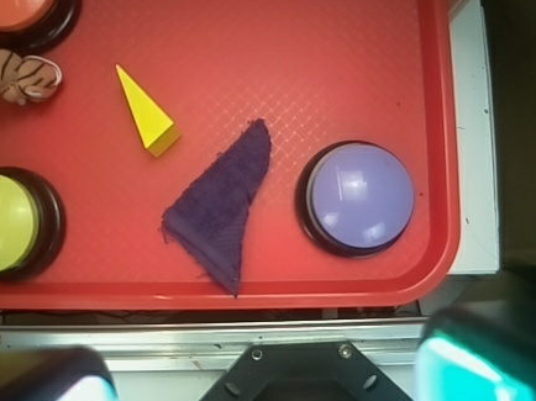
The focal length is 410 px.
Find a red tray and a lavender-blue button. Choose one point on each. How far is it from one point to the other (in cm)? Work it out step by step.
Red tray: pixel (300, 0), depth ≈ 31.6 cm
Lavender-blue button: pixel (358, 195), depth ≈ 28.1 cm
Difference across the image ≈ 16.2 cm
Depth difference = 31.6 − 28.1 = 3.5 cm
Straight-line distance = √(difference across the image² + depth difference²) = √(16.2² + 3.5²) = 16.6 cm
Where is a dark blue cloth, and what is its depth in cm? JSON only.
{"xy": [219, 211], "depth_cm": 29.3}
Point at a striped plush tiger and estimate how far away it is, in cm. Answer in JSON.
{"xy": [12, 74], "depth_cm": 27.5}
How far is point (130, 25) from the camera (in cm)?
31.1
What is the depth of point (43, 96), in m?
0.285
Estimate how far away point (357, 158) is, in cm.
28.3
